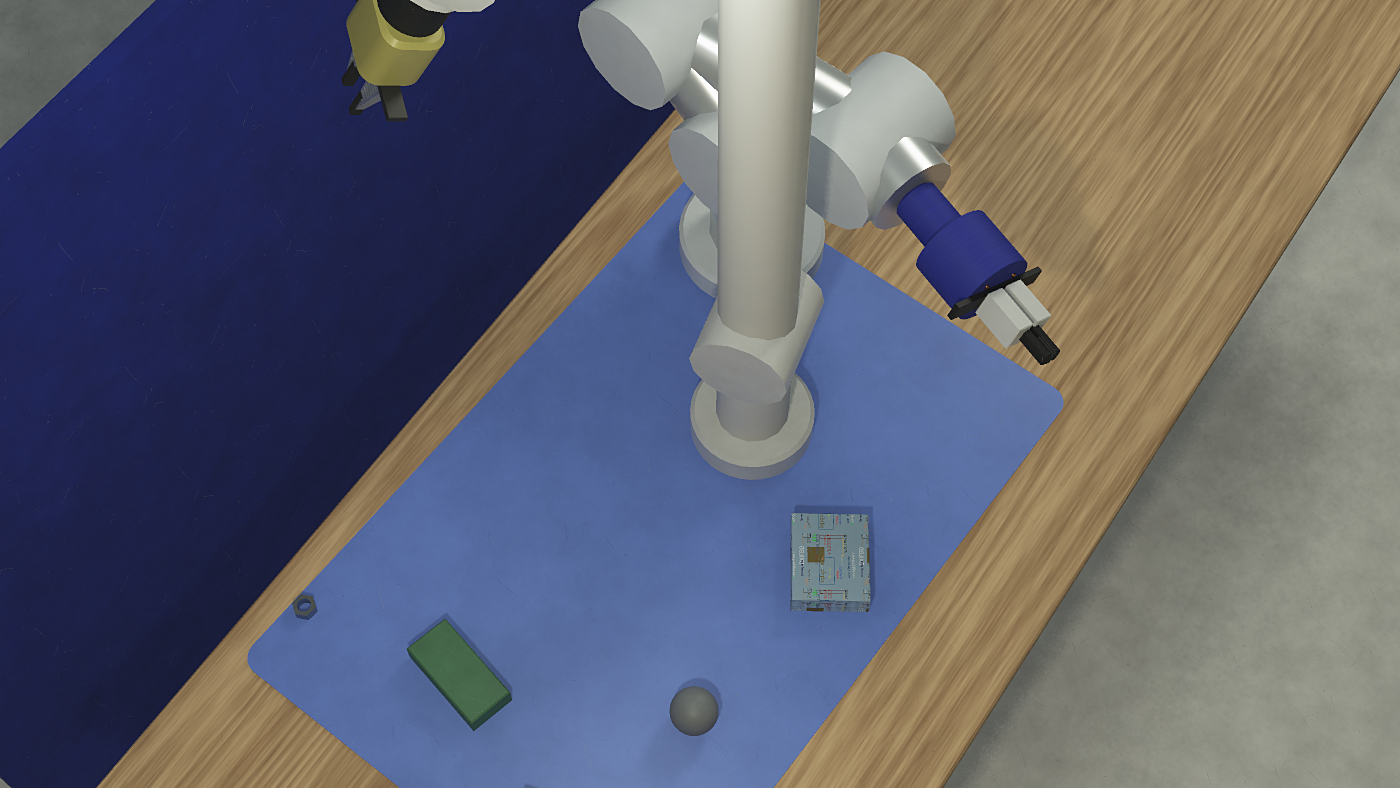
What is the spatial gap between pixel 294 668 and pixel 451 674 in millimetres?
145

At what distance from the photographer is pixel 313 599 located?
1709 millimetres

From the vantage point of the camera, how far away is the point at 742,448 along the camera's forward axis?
175.5 centimetres

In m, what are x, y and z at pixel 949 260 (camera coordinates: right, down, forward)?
(0.214, -0.114, 1.627)

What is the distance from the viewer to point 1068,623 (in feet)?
7.927

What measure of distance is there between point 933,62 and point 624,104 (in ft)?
2.275

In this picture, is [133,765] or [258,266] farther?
[258,266]

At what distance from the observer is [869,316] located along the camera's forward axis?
1.863 metres

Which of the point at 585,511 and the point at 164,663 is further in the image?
the point at 164,663

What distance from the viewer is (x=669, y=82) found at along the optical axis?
1.670 meters

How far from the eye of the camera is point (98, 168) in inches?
65.56

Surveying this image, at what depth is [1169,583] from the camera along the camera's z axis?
2.443m

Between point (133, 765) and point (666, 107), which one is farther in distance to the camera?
point (666, 107)

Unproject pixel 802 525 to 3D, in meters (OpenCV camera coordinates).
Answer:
(0.093, 0.119, 1.726)

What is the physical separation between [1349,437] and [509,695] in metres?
1.377

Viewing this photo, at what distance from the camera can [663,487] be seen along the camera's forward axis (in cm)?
177.4

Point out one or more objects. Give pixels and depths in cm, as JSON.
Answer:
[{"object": "box", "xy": [830, 562], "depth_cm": 170.9}, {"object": "ball", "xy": [694, 711], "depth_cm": 162.8}]

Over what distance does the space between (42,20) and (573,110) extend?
3.084 feet
